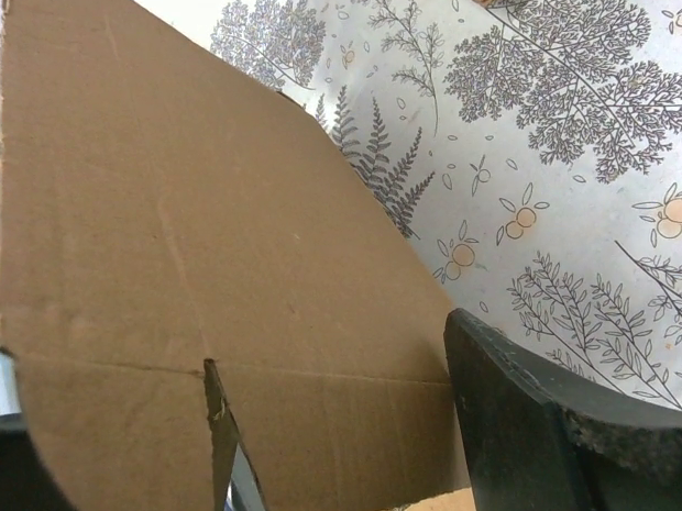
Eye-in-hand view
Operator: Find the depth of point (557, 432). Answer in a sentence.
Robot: From where the picture was taken, point (557, 432) is about 6.5 cm away.
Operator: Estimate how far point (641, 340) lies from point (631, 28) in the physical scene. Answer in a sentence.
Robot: Measured point to point, point (631, 28) and point (641, 340) are 13.2 cm apart.
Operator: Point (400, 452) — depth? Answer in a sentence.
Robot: In this image, the depth of point (400, 452) is roughly 10.5 cm.
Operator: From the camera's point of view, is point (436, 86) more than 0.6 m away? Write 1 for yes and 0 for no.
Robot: 0
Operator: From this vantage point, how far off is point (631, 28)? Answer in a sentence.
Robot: Point (631, 28) sits 20.0 cm from the camera.
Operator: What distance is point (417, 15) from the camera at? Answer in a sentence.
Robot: Point (417, 15) lies at roughly 27.7 cm from the camera.
